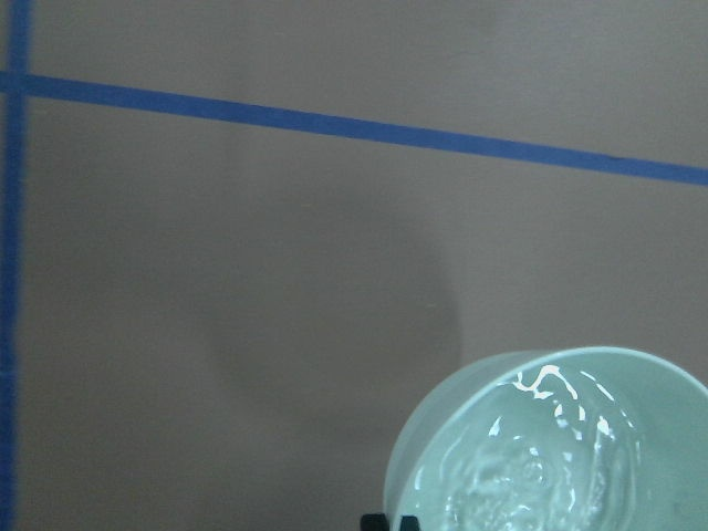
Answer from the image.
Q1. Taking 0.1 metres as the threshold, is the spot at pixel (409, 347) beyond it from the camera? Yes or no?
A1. yes

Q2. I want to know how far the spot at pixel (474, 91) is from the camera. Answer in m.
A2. The depth is 0.274 metres.

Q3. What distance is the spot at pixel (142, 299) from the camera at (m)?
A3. It's about 0.250 metres away.

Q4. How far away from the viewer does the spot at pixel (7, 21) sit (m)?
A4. Depth: 0.236 metres.

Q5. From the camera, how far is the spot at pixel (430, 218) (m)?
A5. Roughly 0.272 metres from the viewpoint.

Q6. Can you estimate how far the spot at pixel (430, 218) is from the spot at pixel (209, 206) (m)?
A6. ~0.114 metres

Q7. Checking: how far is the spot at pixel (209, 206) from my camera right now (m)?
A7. The camera is 0.254 metres from the spot at pixel (209, 206).

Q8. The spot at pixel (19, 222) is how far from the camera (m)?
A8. Roughly 0.240 metres from the viewpoint.

